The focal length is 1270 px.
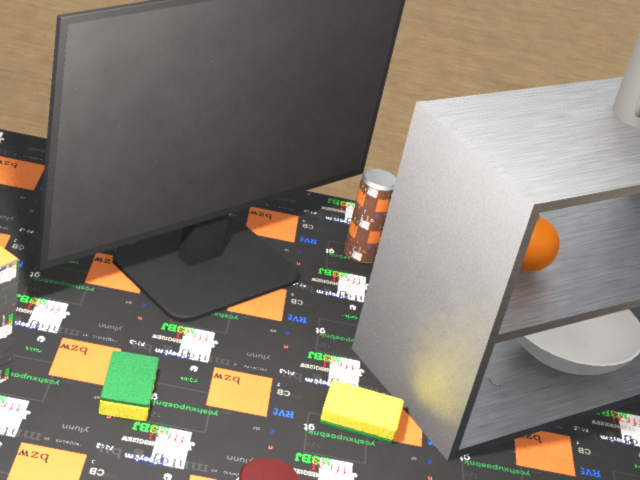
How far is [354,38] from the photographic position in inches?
66.63

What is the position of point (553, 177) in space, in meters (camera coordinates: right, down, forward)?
(0.254, -0.068, 1.383)

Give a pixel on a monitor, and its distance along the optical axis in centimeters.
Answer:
(204, 134), 159.9 centimeters

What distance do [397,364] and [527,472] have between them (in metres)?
0.205

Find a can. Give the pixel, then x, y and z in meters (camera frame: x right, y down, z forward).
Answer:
(369,215), at (0.070, -0.034, 1.790)

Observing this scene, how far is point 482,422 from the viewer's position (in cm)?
157.9

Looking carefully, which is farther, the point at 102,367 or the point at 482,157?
the point at 102,367

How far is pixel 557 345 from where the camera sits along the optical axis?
5.698ft

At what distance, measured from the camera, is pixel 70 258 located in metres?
1.560

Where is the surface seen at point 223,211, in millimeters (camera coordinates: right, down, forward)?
(-129, -38, 1707)

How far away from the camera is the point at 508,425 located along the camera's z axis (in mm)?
1584

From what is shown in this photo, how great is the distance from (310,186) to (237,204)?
134mm

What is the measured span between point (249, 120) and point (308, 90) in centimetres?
9.9

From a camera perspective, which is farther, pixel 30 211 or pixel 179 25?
pixel 30 211

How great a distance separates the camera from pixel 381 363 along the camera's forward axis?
1618 millimetres

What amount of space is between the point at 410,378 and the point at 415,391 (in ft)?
0.056

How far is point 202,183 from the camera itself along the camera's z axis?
5.403 feet

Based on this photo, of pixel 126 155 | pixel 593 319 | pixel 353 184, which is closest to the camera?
pixel 126 155

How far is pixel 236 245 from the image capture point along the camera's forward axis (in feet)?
5.905
